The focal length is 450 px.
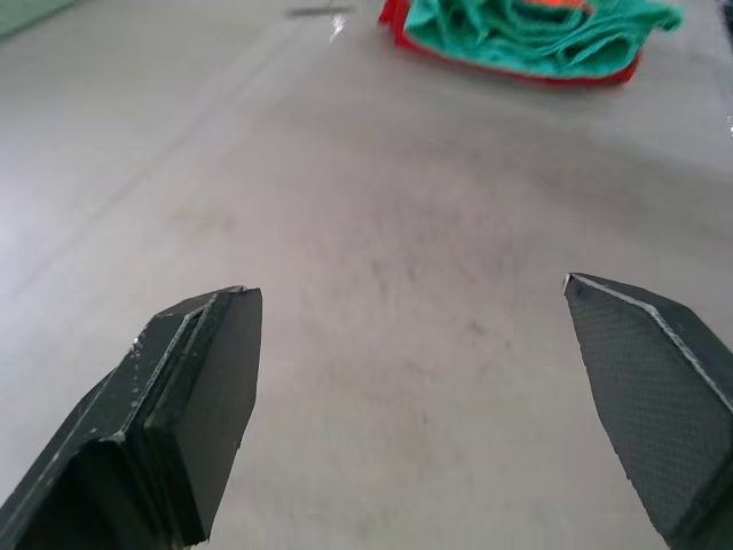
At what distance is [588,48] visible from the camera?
0.355 metres

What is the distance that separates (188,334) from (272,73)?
344 millimetres

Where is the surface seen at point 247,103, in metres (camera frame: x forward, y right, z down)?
(0.336, -0.089, -0.127)

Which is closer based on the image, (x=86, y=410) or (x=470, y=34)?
(x=86, y=410)

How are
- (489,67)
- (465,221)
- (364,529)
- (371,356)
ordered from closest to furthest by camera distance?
1. (364,529)
2. (371,356)
3. (465,221)
4. (489,67)

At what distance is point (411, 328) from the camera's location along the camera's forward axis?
215 millimetres

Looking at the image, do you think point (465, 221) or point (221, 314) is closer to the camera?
point (221, 314)

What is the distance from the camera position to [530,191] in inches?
11.03

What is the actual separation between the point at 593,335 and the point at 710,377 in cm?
3.0

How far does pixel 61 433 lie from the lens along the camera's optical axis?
59 mm

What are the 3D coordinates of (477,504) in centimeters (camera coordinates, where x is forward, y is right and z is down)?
(16.4, 4.0, 8.5)

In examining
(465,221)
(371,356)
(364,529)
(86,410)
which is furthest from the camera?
(465,221)

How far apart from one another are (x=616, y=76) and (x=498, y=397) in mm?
320

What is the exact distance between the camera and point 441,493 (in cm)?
16.8

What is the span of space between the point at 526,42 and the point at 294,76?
0.189 m

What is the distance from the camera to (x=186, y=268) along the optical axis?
0.765 ft

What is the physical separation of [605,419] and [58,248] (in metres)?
0.266

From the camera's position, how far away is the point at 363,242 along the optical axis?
9.80 inches

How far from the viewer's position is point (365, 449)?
17.9 centimetres

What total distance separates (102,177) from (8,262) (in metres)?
0.076

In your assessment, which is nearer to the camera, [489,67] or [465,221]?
[465,221]

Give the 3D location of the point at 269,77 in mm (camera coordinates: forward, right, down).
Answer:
(362, -79, -158)

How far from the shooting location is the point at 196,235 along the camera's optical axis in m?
0.249
